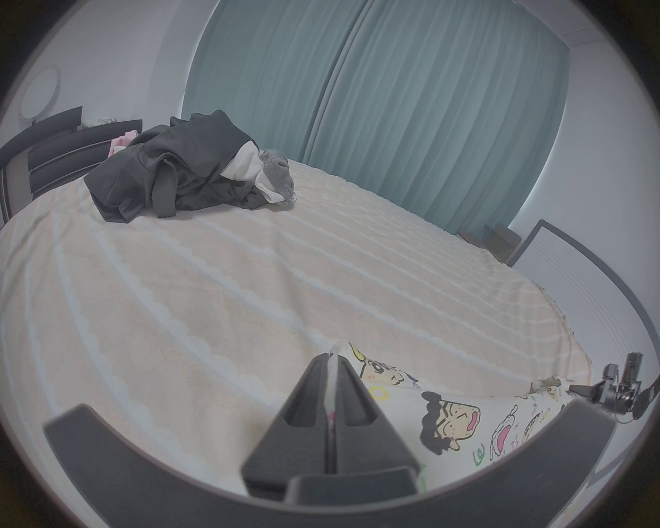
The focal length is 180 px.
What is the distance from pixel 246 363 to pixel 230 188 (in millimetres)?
320

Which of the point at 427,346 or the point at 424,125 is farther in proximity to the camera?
the point at 424,125

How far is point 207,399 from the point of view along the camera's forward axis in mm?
98

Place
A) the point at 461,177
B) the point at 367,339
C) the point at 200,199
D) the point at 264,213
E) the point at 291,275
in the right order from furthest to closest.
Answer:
the point at 461,177 → the point at 264,213 → the point at 200,199 → the point at 291,275 → the point at 367,339

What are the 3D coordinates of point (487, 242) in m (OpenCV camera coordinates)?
(1.296, -0.177, 1.148)

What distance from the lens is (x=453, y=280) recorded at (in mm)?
422

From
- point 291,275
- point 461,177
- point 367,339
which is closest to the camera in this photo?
point 367,339

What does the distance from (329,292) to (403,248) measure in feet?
1.021

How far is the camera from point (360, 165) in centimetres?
118.5

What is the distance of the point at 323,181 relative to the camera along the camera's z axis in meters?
0.754

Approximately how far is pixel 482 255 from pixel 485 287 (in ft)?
1.357

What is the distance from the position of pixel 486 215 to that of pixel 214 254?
1757mm

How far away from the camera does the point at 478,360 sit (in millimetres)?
219

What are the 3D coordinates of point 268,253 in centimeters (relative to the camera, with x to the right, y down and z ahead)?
(-8.8, -1.5, 25.0)

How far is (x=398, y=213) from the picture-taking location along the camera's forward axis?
79.4cm

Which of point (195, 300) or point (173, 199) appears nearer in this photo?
point (195, 300)

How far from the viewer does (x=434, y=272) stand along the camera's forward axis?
0.417 m

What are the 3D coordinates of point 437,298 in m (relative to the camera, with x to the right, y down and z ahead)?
(0.216, 0.068, 0.321)

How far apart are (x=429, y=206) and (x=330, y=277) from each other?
1296 millimetres

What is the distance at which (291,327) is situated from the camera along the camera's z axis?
0.562 ft

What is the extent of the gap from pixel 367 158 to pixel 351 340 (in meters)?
1.296

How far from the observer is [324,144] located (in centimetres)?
116.0

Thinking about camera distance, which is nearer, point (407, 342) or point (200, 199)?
point (407, 342)
